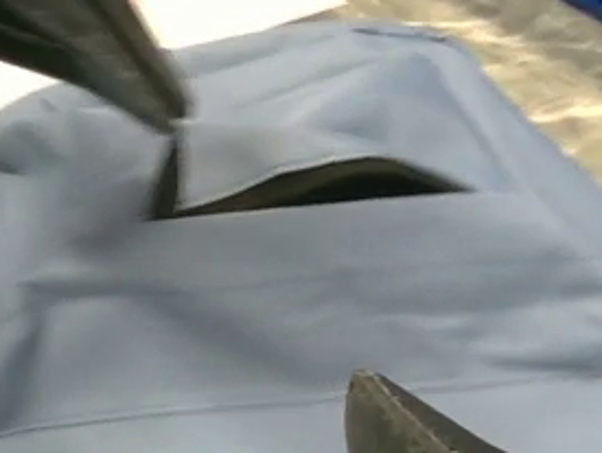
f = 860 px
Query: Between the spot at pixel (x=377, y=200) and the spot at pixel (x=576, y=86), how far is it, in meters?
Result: 0.307 m
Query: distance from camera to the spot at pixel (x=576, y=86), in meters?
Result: 0.557 m
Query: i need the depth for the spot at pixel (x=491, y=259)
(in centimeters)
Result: 30.6 cm
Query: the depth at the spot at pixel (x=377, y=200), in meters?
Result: 0.293 m
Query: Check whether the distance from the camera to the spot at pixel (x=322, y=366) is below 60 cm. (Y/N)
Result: Y
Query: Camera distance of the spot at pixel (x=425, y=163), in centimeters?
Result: 35.1 cm
